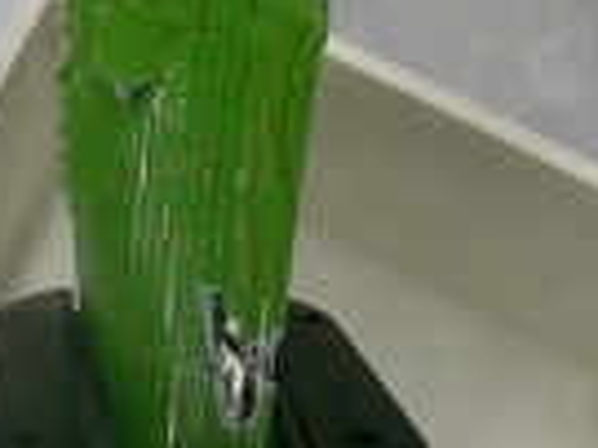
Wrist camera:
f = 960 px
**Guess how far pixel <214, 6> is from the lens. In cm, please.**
Its depth is about 8.8 centimetres.

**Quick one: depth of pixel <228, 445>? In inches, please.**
3.4 inches, roughly.

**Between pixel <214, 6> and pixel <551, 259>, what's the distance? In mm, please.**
Estimated: 161 millimetres.

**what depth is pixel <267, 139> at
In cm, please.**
Estimated at 8.9 centimetres.

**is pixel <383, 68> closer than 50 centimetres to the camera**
yes

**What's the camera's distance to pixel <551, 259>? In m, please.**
Around 0.235 metres.

